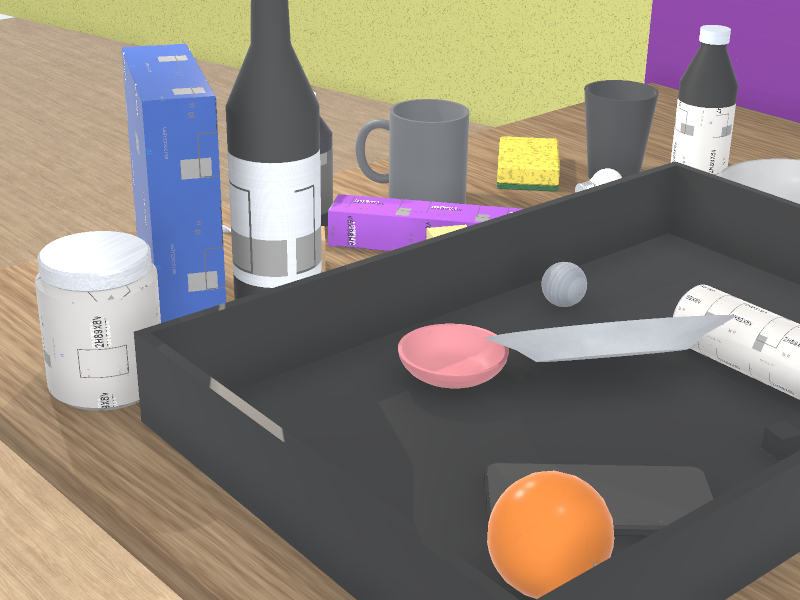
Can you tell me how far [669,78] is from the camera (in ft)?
5.760

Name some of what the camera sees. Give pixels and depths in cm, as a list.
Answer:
- mug [422, 150]: 128.7 cm
- sponge [528, 164]: 138.9 cm

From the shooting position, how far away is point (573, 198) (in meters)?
1.168

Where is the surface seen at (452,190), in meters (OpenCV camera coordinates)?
(0.054, -0.113, 1.314)

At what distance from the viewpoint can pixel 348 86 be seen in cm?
454.4

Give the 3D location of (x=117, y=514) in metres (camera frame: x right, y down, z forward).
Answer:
(-0.188, 0.142, 0.848)

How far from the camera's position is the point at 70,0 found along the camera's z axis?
5259mm

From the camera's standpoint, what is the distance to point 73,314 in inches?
36.23

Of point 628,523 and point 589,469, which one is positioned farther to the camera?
point 589,469

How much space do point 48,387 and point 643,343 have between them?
1.470ft

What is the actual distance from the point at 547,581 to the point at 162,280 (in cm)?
43.2

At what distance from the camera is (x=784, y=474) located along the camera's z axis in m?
0.765

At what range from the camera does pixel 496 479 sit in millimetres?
866

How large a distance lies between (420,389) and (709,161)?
0.502 meters

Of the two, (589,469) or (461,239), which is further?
(461,239)

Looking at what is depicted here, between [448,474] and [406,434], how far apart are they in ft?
0.194

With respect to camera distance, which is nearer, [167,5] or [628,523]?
[628,523]

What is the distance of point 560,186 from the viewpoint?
1.406m
